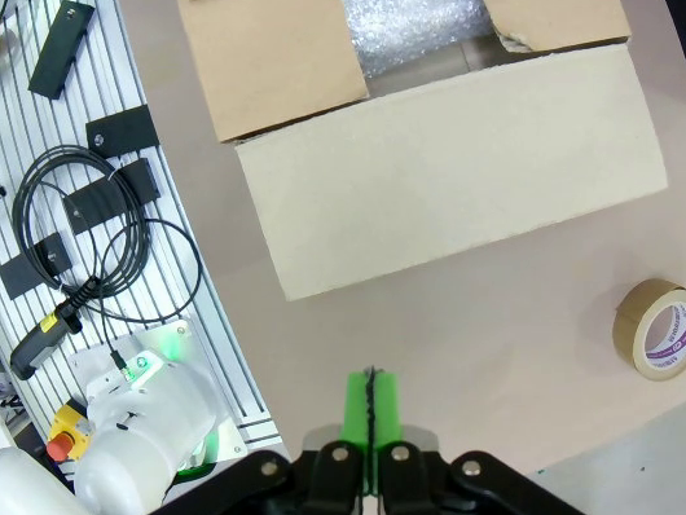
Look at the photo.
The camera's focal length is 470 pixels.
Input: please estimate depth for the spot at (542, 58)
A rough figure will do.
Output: 32 cm
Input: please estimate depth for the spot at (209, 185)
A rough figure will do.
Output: 45 cm
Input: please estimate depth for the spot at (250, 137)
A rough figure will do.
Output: 35 cm
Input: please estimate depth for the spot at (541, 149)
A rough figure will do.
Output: 33 cm
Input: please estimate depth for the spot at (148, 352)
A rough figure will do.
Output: 62 cm
